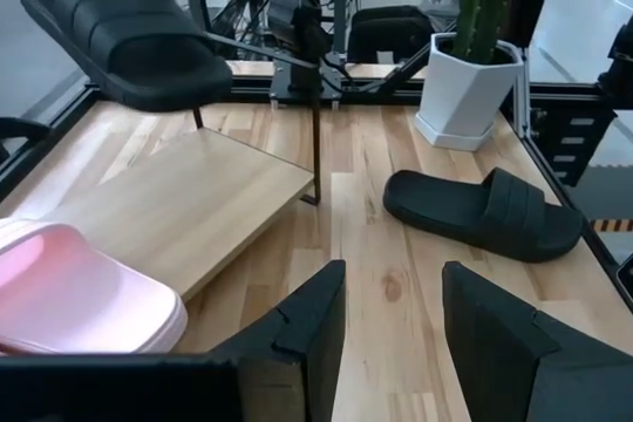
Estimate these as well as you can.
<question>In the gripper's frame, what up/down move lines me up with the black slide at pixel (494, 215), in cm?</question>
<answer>9.3 cm down</answer>
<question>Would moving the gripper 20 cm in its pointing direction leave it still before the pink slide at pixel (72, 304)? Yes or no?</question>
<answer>No</answer>
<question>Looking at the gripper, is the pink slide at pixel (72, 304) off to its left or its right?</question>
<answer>Left</answer>
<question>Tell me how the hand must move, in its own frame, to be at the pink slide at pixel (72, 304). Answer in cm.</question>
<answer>23.4 cm to the left, 10.7 cm down, 14.9 cm forward</answer>
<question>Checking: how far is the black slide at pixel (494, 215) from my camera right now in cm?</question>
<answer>43.3 cm</answer>
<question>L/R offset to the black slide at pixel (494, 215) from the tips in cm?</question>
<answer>13.6 cm to the right</answer>
